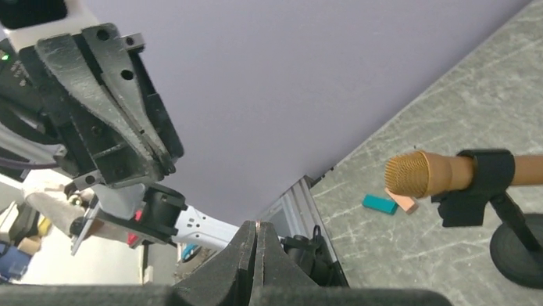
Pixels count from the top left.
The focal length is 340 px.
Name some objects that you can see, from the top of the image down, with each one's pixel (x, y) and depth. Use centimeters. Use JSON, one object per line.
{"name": "orange block", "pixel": [408, 204], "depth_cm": 64.5}
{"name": "teal block", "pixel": [387, 206], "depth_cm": 68.4}

